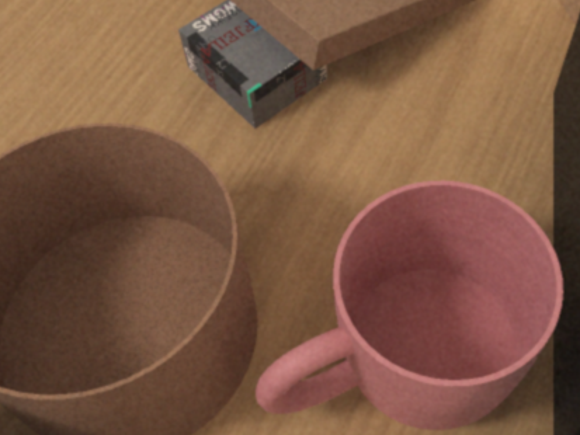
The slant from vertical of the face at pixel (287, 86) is 0 deg.
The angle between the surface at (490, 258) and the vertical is 5 deg.
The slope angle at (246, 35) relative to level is 0 deg.
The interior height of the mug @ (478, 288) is 5.9 centimetres.
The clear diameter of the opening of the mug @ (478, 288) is 7.2 centimetres.
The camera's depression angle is 59 deg.
